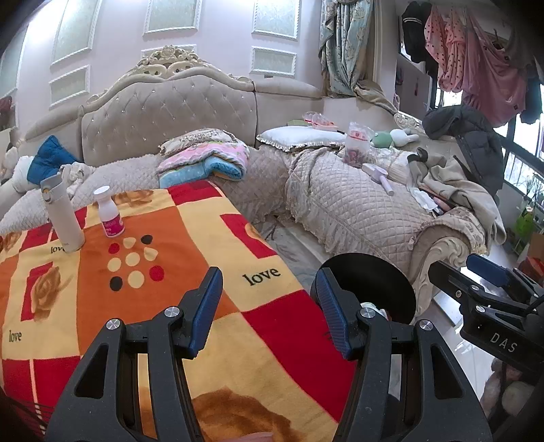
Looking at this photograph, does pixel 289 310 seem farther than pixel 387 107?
No

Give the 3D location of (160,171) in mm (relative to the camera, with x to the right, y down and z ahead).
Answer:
(-566, -267, 965)

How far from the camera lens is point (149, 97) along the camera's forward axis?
44.48 inches

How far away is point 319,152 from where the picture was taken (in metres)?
1.262

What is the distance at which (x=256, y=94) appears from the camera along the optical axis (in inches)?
62.18

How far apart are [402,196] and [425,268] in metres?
0.377

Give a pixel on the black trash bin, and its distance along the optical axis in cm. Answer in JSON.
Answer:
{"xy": [374, 286], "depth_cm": 39.5}

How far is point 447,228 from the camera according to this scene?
0.492m

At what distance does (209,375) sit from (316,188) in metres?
1.035

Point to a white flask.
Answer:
[63,214]

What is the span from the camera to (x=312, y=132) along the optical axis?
1.493 meters

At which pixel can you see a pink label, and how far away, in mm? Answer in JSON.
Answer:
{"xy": [113, 227], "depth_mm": 359}

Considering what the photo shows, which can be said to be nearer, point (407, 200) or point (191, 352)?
point (191, 352)

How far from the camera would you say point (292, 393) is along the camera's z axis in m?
0.167

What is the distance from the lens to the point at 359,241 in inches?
32.88

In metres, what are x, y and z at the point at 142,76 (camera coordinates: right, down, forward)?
(-0.977, -1.124, 1.098)

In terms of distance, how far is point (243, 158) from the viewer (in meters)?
1.079

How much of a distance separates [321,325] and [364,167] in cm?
105.5

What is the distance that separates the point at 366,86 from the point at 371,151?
76.6 cm

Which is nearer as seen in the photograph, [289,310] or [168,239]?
[289,310]
